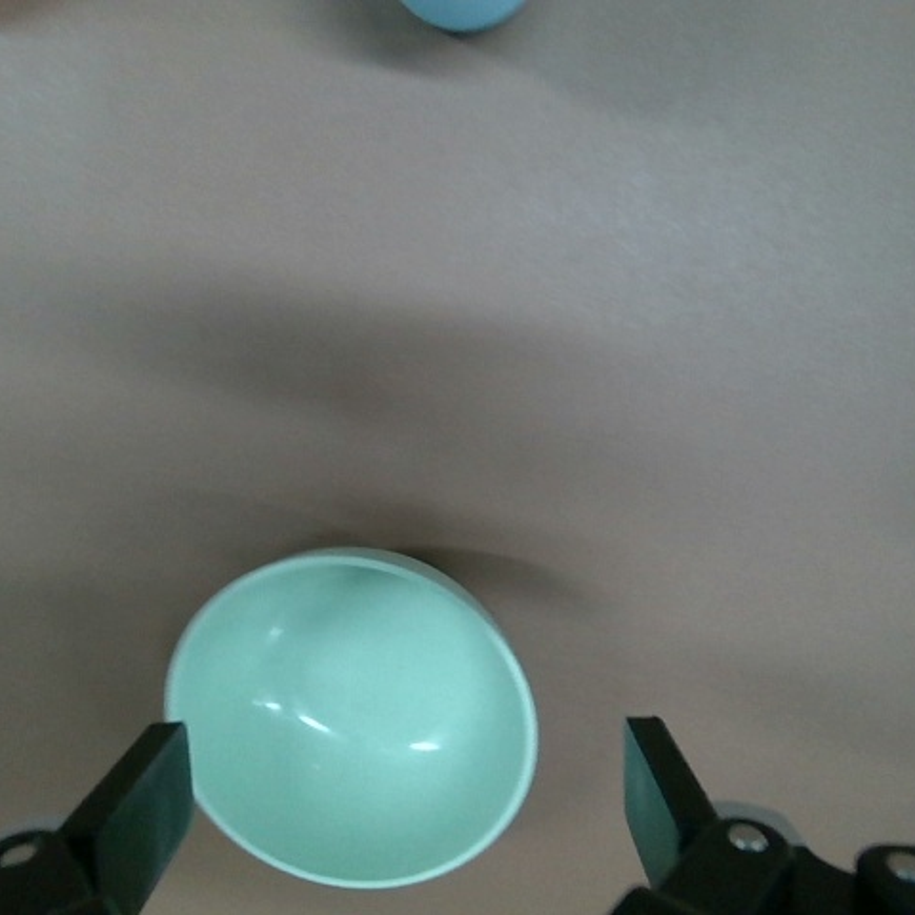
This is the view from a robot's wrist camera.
(1) 100 millimeters forward along the gripper axis — would that still leave it short of the mint-green bowl at x=353, y=704? Write 1 for yes and 0 for no.
Solution: 1
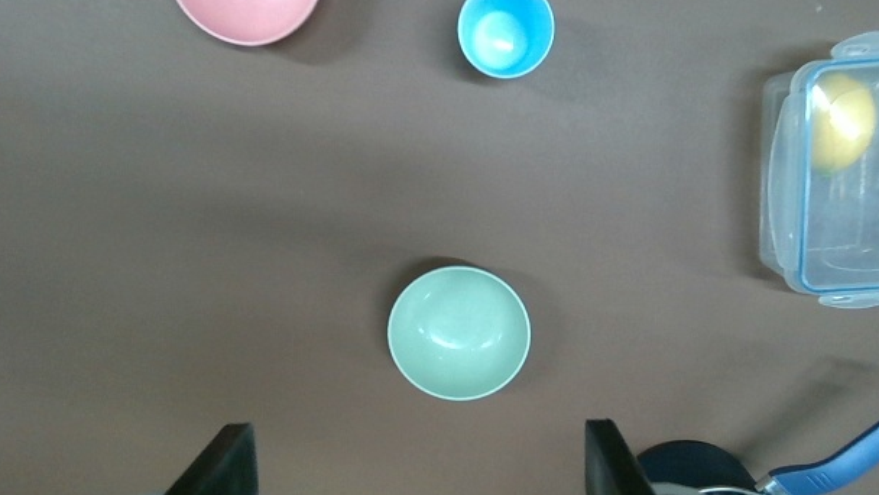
(2) 200 millimeters forward along the gripper axis — would that still leave it short of the light-blue cup at x=505, y=18? Write 1 for yes and 0 for no.
Solution: 1
